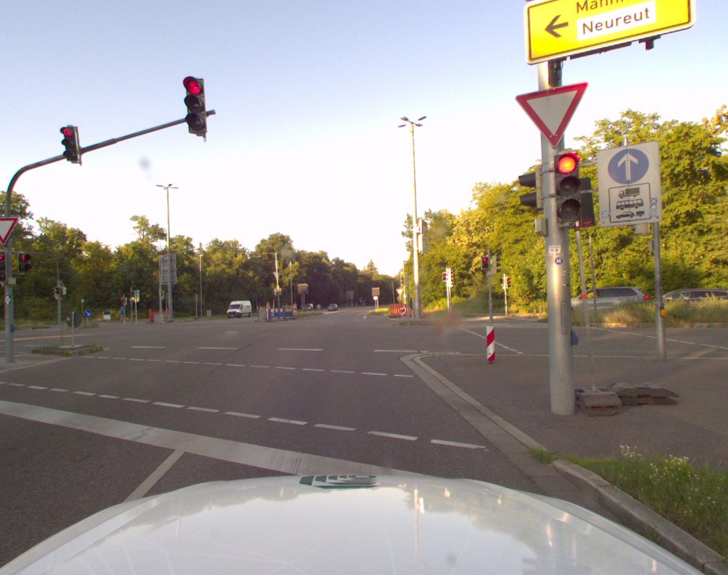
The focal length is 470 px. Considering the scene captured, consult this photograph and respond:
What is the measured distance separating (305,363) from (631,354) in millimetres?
7514

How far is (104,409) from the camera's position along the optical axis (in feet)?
21.0

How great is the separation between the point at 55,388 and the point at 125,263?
62.2 metres

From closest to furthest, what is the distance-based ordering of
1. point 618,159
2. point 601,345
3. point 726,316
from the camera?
point 618,159, point 601,345, point 726,316

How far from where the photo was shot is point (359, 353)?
1251 centimetres

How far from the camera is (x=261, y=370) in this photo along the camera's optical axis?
32.6ft

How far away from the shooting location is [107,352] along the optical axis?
14679mm

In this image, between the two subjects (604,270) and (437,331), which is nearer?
(437,331)

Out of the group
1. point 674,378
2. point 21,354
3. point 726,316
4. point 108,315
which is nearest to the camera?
point 674,378

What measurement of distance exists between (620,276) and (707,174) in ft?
48.9

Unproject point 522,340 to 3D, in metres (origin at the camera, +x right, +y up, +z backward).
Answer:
(4.80, -1.63, -14.86)

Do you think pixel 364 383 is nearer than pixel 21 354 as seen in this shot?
Yes

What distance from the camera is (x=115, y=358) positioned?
42.0 ft

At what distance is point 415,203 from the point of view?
3455 centimetres

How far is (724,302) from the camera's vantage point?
18153mm

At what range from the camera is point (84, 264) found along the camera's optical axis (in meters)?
64.7

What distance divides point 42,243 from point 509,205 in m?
68.0

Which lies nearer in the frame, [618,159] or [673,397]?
[618,159]

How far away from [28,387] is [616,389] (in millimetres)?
9796

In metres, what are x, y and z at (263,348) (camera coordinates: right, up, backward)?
(-3.23, -1.92, -14.56)

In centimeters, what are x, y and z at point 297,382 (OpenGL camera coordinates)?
(-126, -172, -847)

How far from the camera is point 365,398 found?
712 centimetres

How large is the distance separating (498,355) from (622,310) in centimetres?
976
